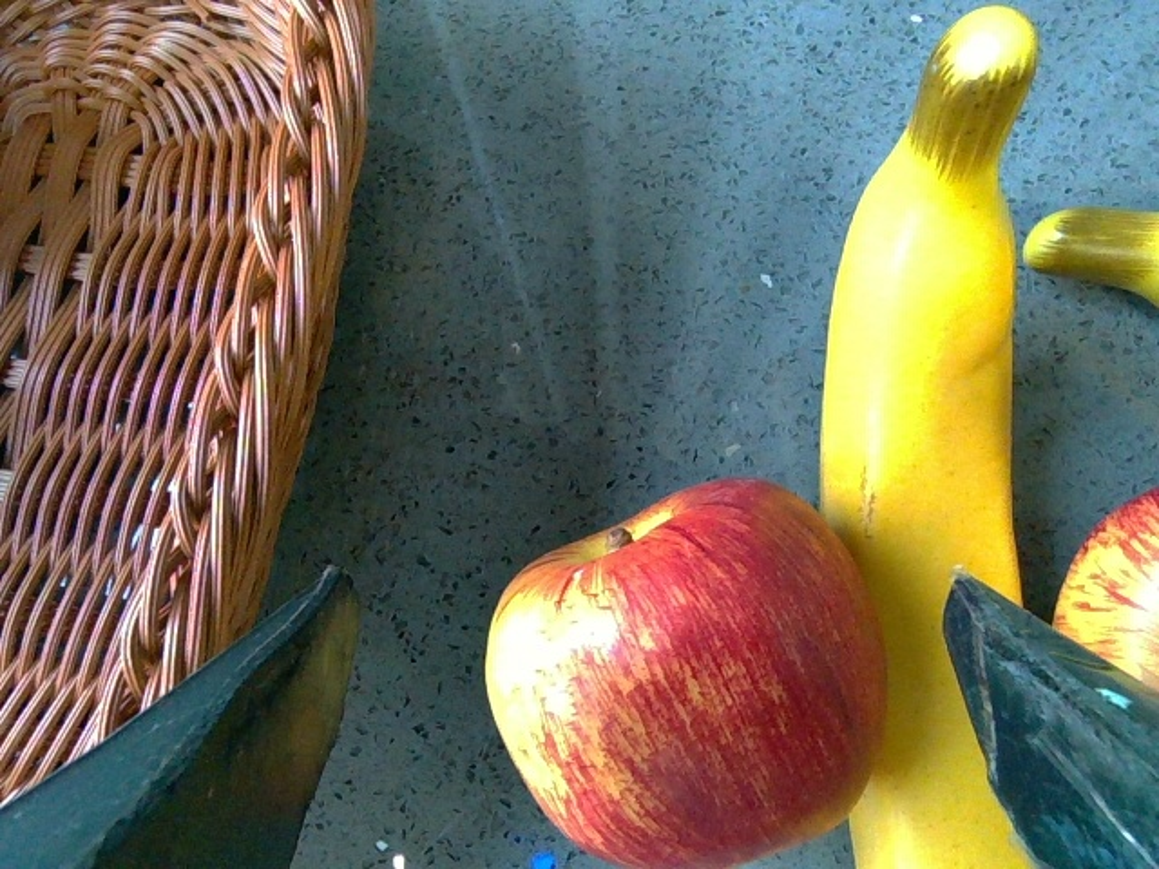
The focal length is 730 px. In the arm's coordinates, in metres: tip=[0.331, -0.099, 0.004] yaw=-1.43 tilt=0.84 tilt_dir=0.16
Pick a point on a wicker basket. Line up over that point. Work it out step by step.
Wicker basket: at (183, 140)
Spot straight below the gripper: (635, 605)
Gap right in the picture ≈ -0.128 m
Gap up in the picture ≈ 0.138 m
Picture right, in the arm's axes = (cos(yaw), sin(yaw)) = (cos(-1.43), sin(-1.43)) = (0.140, -0.990)
Picture up, in the arm's axes = (-sin(yaw), cos(yaw)) = (0.990, 0.140)
Move = gap right · picture right + gap up · picture up = -0.128 · (0.140, -0.990) + 0.138 · (0.990, 0.140) = (0.119, 0.146) m
New position = tip + move = (0.331, -0.099) + (0.119, 0.146) = (0.450, 0.047) m
Length of the move = √(0.119² + 0.146²) = 0.188 m
Lined up before the move (within 0.02 m)? 0.188 ≥ 0.02, so no
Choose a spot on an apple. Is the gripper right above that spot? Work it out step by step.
Apple: at (685, 659)
Spot straight below the gripper: (635, 605)
Gap right in the picture ≈ 0.007 m
Gap up in the picture ≈ -0.008 m
Picture right, in the arm's axes = (cos(yaw), sin(yaw)) = (cos(-1.43), sin(-1.43)) = (0.140, -0.990)
Picture up, in the arm's axes = (-sin(yaw), cos(yaw)) = (0.990, 0.140)
Move = gap right · picture right + gap up · picture up = 0.007 · (0.140, -0.990) + (-0.008) · (0.990, 0.140) = (-0.007, -0.008) m
New position = tip + move = (0.331, -0.099) + (-0.007, -0.008) = (0.324, -0.107) m
Length of the move = √((-0.007)² + (-0.008)²) = 0.011 m
Lined up (within 0.02 m)? 0.011 < 0.02, so yes
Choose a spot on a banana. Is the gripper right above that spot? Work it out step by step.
Banana: at (919, 357)
Spot straight below the gripper: (635, 605)
Gap right in the picture ≈ 0.059 m
Gap up in the picture ≈ 0.052 m
Picture right, in the arm's axes = (cos(yaw), sin(yaw)) = (cos(-1.43), sin(-1.43)) = (0.140, -0.990)
Picture up, in the arm's axes = (-sin(yaw), cos(yaw)) = (0.990, 0.140)
Move = gap right · picture right + gap up · picture up = 0.059 · (0.140, -0.990) + 0.052 · (0.990, 0.140) = (0.060, -0.051) m
New position = tip + move = (0.331, -0.099) + (0.060, -0.051) = (0.391, -0.150) m
Length of the move = √(0.060² + (-0.051)²) = 0.079 m
Lined up (within 0.02 m)? 0.079 ≥ 0.02, so no
